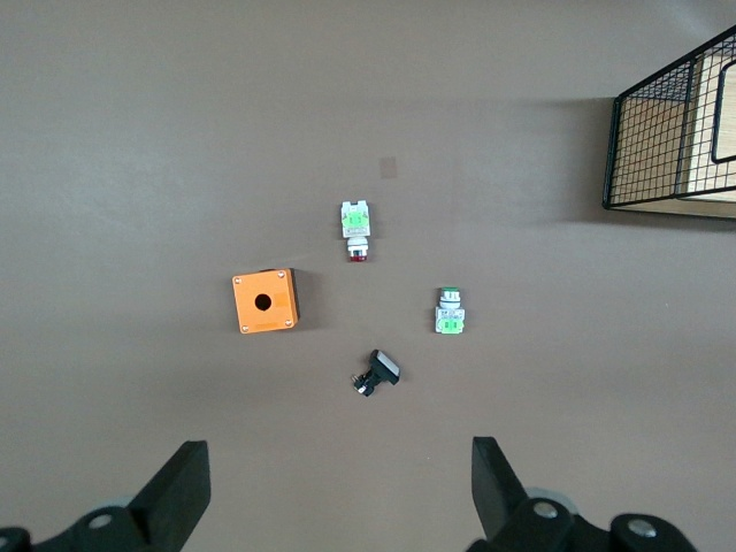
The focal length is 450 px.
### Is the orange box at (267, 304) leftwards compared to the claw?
yes

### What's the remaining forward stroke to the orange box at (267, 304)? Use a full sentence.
To be level with the orange box at (267, 304), the gripper must still advance 426 mm.

